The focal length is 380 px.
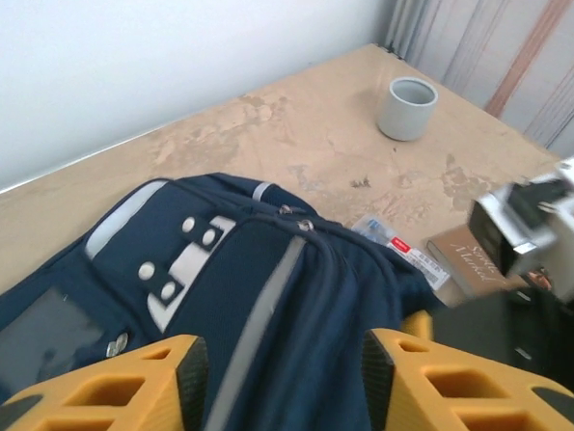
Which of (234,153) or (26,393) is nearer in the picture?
(26,393)

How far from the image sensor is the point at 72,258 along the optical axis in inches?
14.54

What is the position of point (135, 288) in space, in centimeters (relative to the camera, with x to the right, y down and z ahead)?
(-14.7, 7.1, 36.2)

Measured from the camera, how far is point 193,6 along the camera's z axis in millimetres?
553

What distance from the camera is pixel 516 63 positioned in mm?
667

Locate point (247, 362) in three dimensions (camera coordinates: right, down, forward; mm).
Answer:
(-21, 78, 199)

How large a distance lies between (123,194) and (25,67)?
0.662 feet

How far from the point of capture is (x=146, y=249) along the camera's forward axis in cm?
37.9

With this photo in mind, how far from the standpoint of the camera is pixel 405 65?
0.755m

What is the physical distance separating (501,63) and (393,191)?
37.1cm

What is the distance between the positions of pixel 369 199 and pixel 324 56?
429 mm

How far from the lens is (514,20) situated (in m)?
0.640

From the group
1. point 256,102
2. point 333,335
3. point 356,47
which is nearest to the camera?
point 333,335

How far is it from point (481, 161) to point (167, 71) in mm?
523

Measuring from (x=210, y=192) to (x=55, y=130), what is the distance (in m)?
0.308

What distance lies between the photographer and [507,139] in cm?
63.5

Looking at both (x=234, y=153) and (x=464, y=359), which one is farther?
(x=234, y=153)

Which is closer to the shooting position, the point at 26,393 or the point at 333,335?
the point at 26,393

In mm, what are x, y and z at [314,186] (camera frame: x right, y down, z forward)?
(38, -41, 535)

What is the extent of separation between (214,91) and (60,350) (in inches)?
19.93

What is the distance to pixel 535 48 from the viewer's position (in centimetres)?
63.5

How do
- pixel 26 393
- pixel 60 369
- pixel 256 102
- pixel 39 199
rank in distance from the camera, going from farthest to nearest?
pixel 256 102 → pixel 39 199 → pixel 60 369 → pixel 26 393

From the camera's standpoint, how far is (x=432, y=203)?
0.533 m
